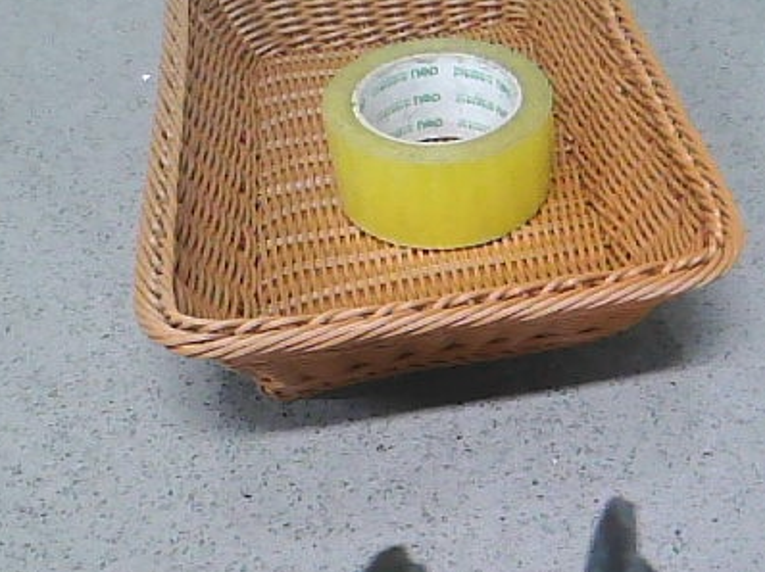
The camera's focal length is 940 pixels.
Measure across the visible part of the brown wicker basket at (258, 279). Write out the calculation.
Real span ≈ 24.7 cm
Edges: (147, 191), (725, 191)
Span in the image = 725 - 147 = 578 px
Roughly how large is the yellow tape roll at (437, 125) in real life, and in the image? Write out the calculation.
Real span ≈ 10.3 cm
Edges: (331, 149), (551, 138)
Span in the image = √((551 - 331)² + (149 - 138)²) = 220 px
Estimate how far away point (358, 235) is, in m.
0.469
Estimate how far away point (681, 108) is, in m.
0.437
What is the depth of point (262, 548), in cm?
36.8
